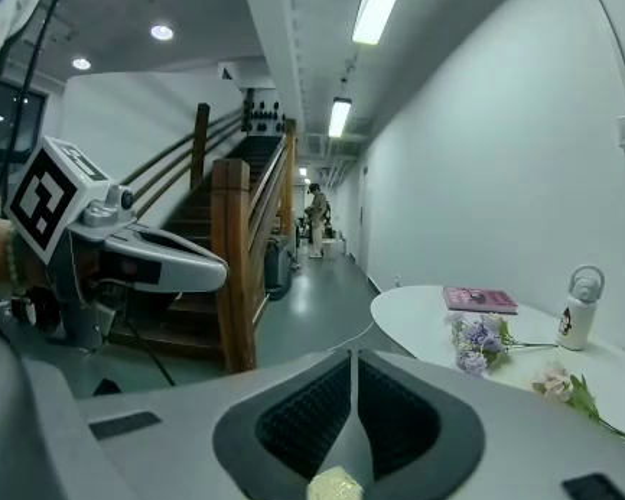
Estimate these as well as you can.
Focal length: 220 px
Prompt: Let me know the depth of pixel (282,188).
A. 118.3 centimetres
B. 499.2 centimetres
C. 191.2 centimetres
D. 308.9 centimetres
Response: D.

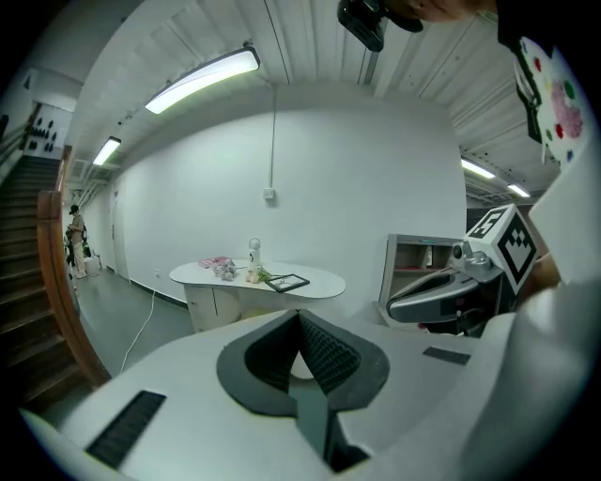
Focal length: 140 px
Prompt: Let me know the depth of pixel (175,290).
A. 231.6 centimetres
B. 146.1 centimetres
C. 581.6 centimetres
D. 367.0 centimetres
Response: B.

